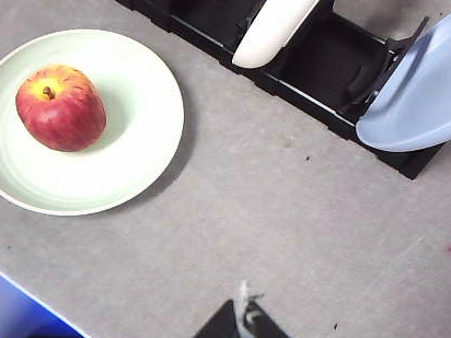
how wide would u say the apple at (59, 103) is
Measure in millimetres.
about 68mm
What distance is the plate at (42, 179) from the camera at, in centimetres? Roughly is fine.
about 46cm
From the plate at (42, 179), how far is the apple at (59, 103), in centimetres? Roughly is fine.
about 8cm
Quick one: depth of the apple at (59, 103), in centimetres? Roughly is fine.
about 42cm
